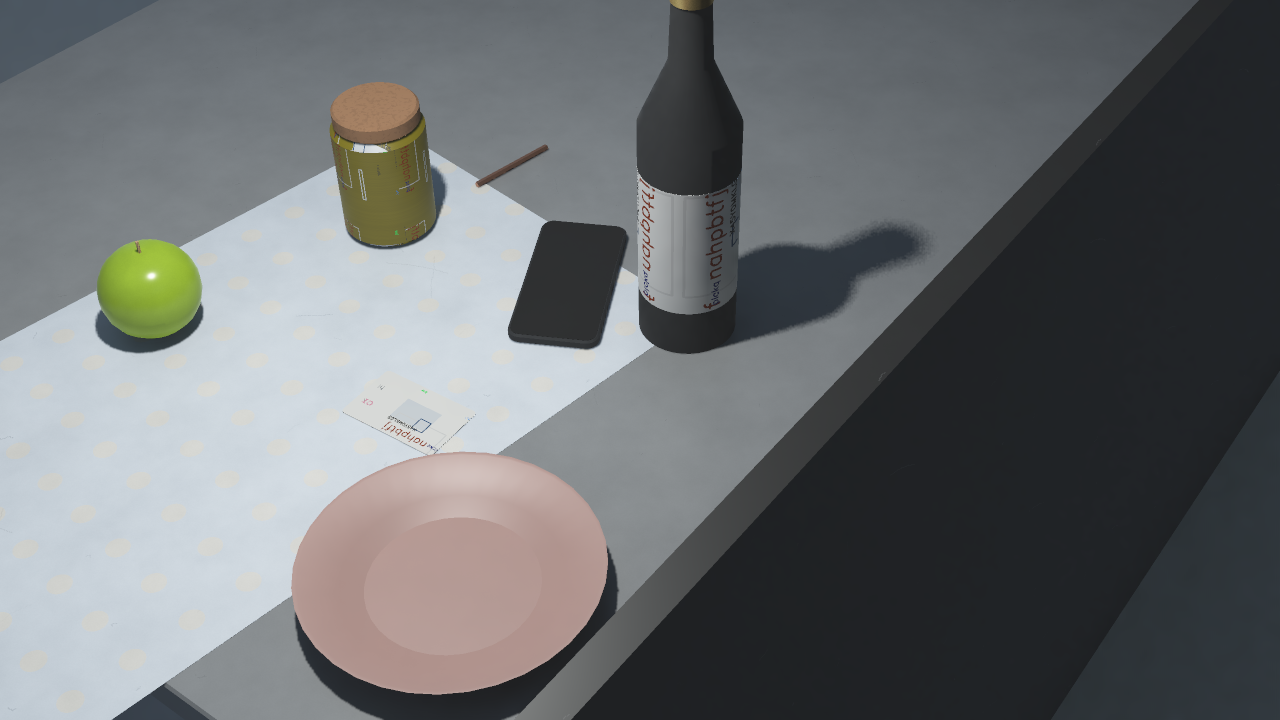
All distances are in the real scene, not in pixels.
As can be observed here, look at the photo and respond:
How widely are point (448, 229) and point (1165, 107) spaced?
581mm

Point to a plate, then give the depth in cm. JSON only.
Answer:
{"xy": [449, 573], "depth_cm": 105.4}

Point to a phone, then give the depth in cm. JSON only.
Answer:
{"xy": [568, 285], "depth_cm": 126.9}

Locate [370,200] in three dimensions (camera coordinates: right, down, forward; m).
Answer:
(-0.218, -0.129, 1.284)

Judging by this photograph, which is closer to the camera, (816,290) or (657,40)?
(816,290)

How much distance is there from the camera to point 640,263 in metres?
1.193

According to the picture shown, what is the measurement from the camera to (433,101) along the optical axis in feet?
4.874

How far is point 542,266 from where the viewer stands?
1287 mm

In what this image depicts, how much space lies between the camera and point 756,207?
1358 mm

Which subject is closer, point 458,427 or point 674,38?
point 674,38

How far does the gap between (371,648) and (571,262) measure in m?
0.407

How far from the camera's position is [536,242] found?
131.4 cm

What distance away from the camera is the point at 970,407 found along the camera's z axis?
100.6cm

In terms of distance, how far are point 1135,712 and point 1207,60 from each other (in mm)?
916

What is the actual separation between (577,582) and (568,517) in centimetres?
5.5

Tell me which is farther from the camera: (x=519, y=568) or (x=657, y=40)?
(x=657, y=40)

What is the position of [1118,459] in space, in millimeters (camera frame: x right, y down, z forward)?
(451, 94, 1495)

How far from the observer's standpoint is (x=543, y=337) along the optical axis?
122.3 cm

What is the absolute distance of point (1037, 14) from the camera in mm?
1593
